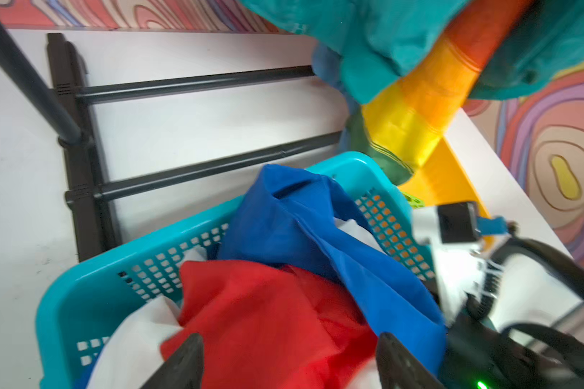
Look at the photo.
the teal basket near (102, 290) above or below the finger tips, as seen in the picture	above
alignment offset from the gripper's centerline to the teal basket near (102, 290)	16 cm to the left, then 6 cm down
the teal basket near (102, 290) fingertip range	20 cm
